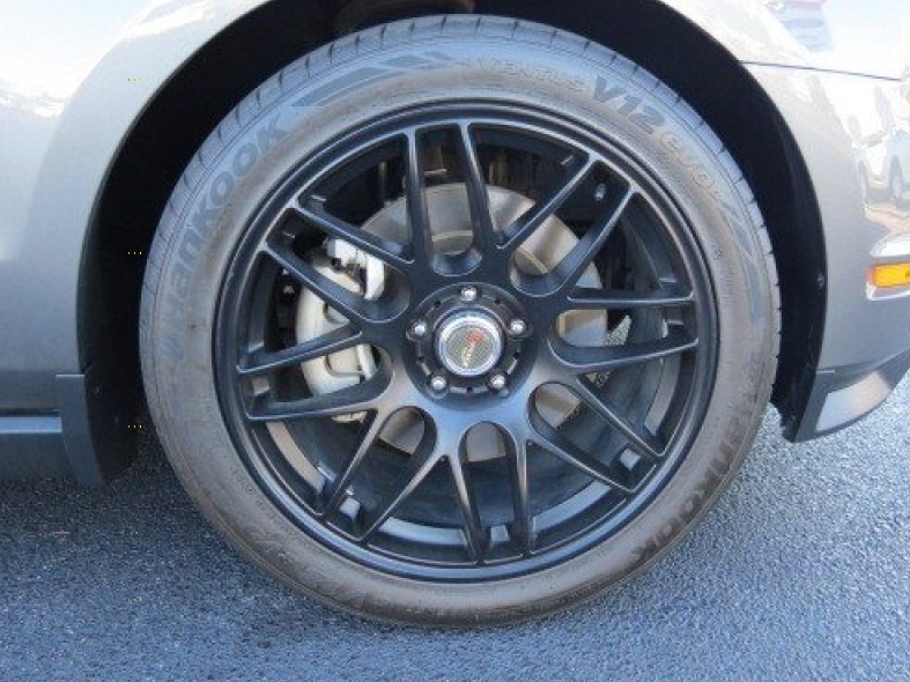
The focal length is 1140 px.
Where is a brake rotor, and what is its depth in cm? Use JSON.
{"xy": [445, 243], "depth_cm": 130.5}
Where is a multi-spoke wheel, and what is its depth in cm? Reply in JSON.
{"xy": [459, 321], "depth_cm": 121.5}
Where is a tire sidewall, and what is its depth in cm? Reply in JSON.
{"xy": [383, 94], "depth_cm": 115.2}
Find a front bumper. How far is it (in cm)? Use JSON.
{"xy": [873, 227], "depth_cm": 123.6}
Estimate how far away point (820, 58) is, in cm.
119.6
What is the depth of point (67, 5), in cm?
110.3
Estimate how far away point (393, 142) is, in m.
1.18
